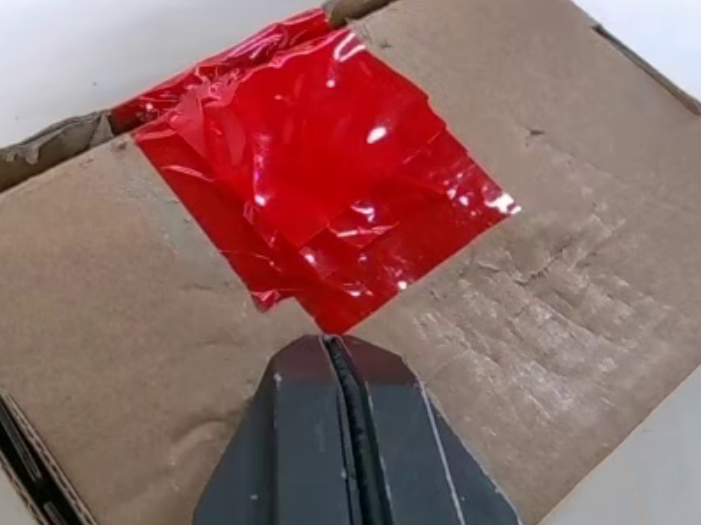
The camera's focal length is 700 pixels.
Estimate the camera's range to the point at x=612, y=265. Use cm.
13.5 cm
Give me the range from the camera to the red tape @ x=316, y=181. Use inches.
5.0 in
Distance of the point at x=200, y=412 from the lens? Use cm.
9.9 cm
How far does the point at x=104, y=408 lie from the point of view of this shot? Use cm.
9.5 cm
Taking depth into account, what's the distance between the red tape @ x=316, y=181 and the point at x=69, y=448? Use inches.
2.5 in
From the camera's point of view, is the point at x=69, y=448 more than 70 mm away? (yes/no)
yes
